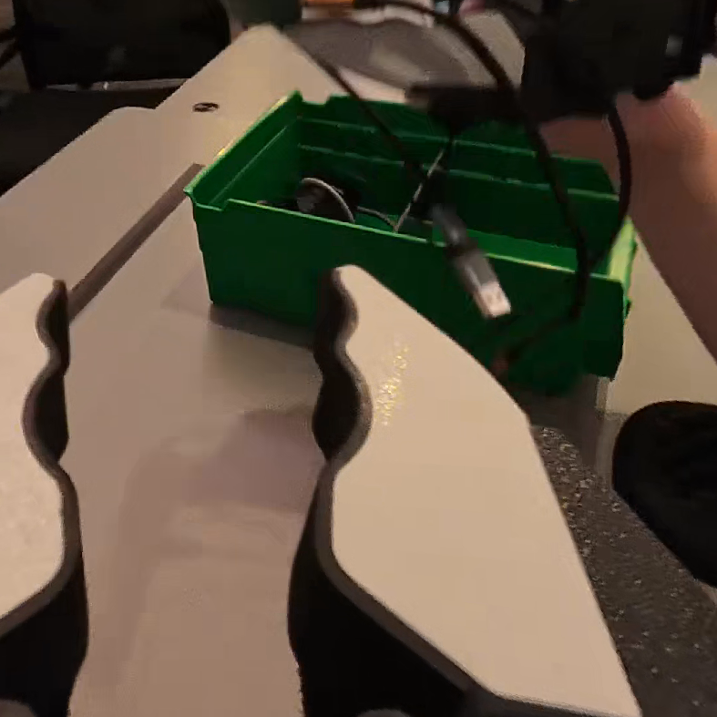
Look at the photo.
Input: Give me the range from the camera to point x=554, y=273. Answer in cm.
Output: 46.0
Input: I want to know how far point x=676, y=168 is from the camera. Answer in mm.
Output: 377
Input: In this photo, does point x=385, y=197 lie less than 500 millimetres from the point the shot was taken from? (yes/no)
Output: no
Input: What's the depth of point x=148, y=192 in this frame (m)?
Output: 0.699
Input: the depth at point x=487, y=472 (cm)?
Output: 9.1
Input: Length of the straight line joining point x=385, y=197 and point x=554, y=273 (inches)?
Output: 10.2
